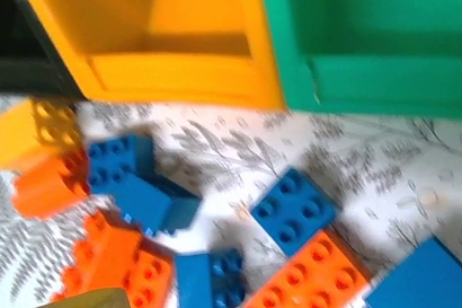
If one person said the orange lego at (323, 276) is left of the blue brick at (420, 297) and another said the blue brick at (420, 297) is left of the orange lego at (323, 276), which claim would be right, the first claim or the second claim?
the first claim

If the blue brick at (420, 297) were moved slightly rightward in the frame, would it get farther from the orange lego at (323, 276) in the image?
yes

